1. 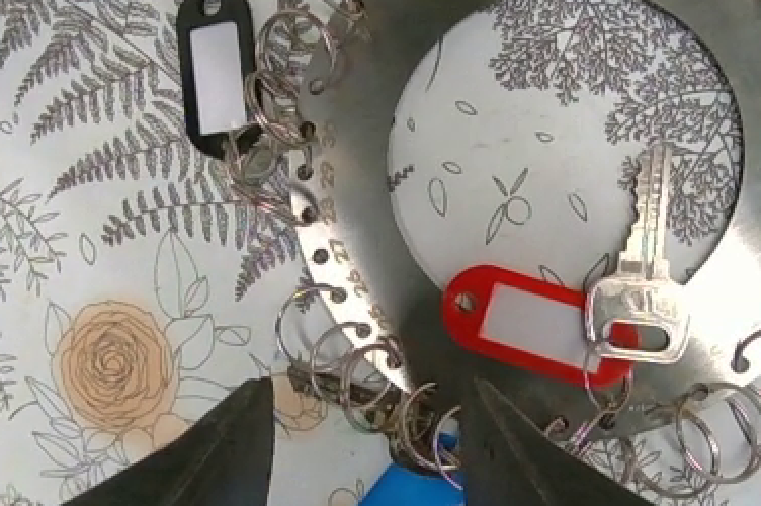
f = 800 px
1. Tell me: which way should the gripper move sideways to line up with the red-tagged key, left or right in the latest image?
Right.
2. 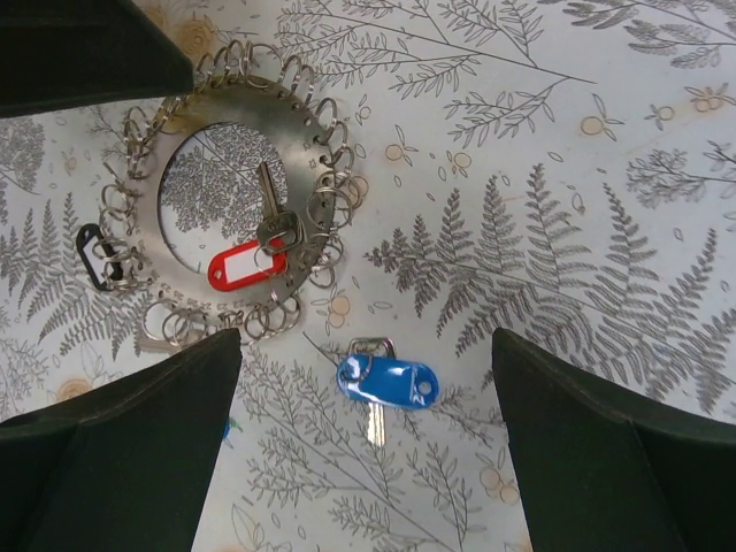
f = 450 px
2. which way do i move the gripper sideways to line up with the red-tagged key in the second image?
Left.
